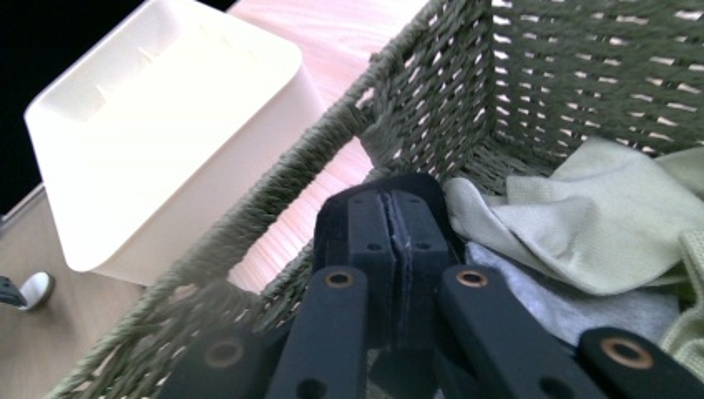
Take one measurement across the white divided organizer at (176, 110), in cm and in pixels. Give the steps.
Physical span ≈ 19.8 cm
Opposite edges: (58, 226), (257, 28)
Apparent span = √((257 - 58)² + (226 - 28)²) = 281 px
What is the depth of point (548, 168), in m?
0.211
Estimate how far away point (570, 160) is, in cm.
18.1
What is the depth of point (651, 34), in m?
0.127
